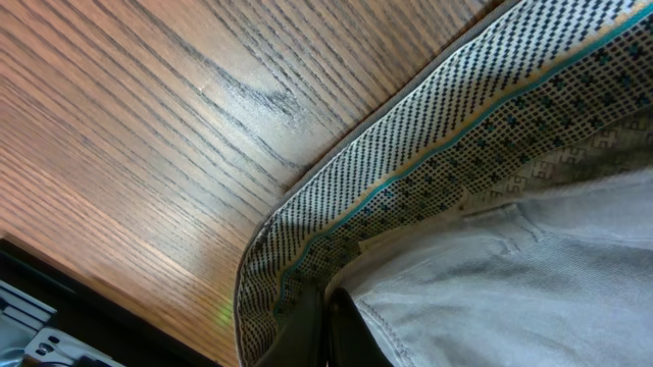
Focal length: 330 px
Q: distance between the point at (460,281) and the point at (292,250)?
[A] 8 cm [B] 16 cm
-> A
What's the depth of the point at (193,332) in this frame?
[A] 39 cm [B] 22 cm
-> B
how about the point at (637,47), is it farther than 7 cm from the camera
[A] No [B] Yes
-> B
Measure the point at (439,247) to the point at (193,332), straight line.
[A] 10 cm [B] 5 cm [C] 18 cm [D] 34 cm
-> C
